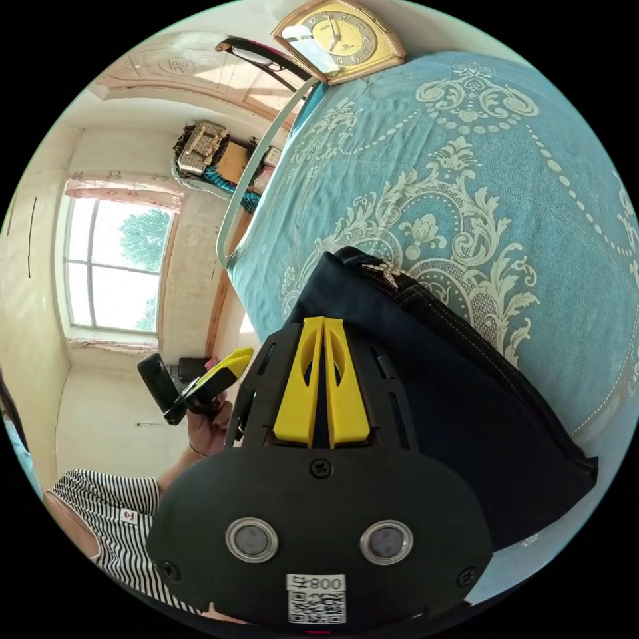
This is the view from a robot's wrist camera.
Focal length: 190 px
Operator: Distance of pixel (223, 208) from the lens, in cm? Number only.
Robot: 235.6
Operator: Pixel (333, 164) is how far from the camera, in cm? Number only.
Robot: 35.4
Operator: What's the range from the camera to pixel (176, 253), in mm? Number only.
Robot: 2346
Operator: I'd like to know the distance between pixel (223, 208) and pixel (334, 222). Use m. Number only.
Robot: 3.015
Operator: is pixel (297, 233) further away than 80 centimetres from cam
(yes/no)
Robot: No.
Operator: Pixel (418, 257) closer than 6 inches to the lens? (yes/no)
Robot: No.
